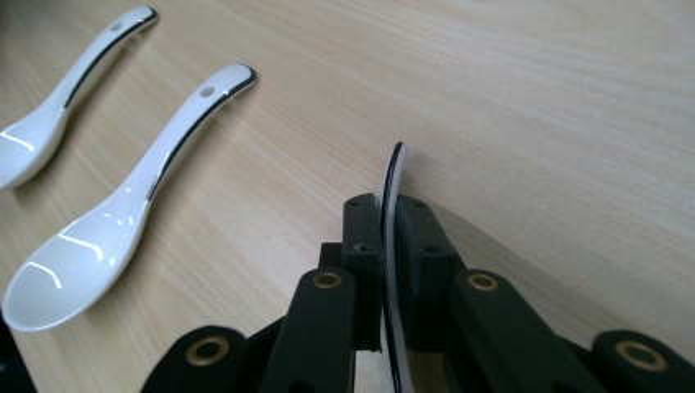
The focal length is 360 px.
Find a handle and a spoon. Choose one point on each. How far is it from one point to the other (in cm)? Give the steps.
Handle: at (230, 81), depth ≈ 14.8 cm
Spoon: at (64, 277), depth ≈ 14.0 cm
Offset across the image ≈ 10.2 cm
Depth offset = 14.8 - 14.0 = 0.8 cm
Total distance = sqrt(offset across the image^2 + depth offset^2) = sqrt(10.2^2 + 0.8^2) = 10.2 cm
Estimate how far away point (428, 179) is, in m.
0.115
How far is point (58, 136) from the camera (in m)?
0.186
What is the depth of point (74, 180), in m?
0.182
